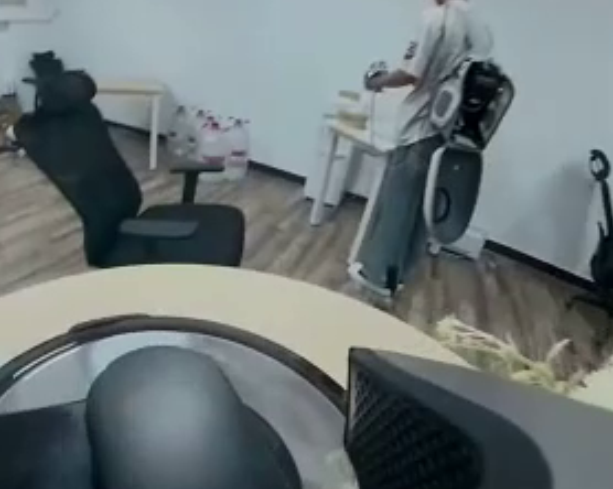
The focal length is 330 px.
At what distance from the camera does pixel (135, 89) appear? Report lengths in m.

Approximately 2.365 m.

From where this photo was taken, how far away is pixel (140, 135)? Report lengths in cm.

Approximately 361.2 cm.

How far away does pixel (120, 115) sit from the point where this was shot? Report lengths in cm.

Approximately 361.2 cm.

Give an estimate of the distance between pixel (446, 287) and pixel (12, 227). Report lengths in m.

Approximately 2.806 m.

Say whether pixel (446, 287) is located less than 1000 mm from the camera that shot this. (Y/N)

N.

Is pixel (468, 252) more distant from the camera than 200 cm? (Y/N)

Y.

